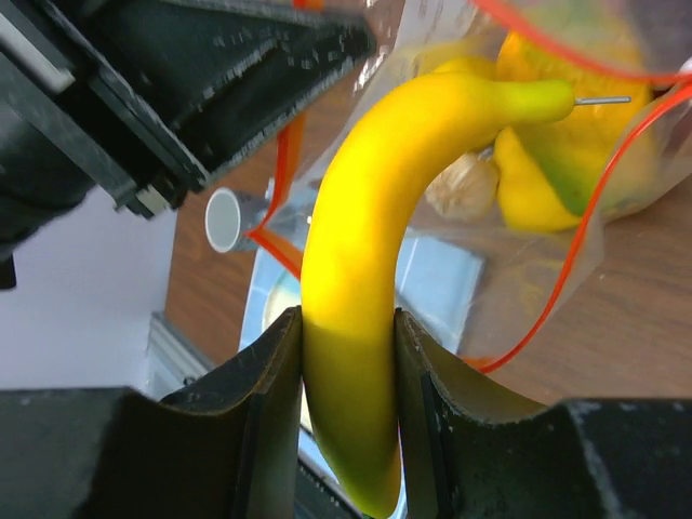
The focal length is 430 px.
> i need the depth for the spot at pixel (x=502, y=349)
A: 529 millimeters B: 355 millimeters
B
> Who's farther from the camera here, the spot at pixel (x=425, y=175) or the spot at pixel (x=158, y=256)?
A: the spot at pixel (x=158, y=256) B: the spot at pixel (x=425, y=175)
A
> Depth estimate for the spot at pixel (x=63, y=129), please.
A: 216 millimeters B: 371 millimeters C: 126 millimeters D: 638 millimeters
C
